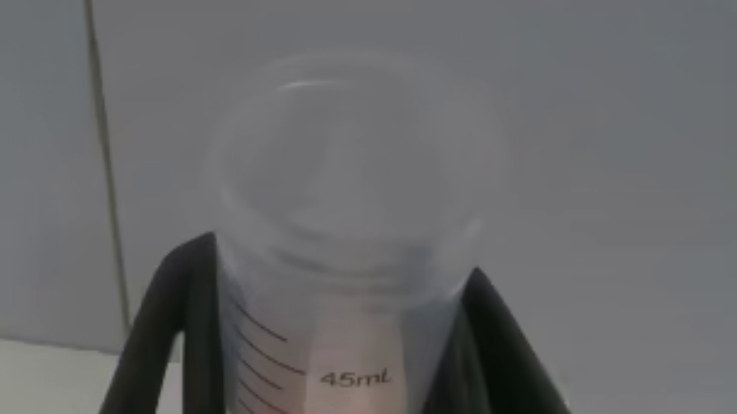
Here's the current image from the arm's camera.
How far away does the spot at 152,74 sit from the point where this was shot (inches)?

The spot at 152,74 lies at roughly 15 in from the camera.

How far away does the spot at 156,149 sit from the point where this was shot (inches)?

The spot at 156,149 lies at roughly 15 in from the camera.

How far away does the spot at 619,108 sit from the point where this was shot (inches)?

The spot at 619,108 lies at roughly 15 in from the camera.

How far away does the spot at 502,361 sit from the point where this was shot (inches)?

The spot at 502,361 lies at roughly 4 in from the camera.

How far away does the spot at 207,295 sit from the point where this was shot (inches)?

The spot at 207,295 lies at roughly 4 in from the camera.

How far away does the spot at 66,161 sit from the point where this was shot (inches)?

The spot at 66,161 lies at roughly 16 in from the camera.

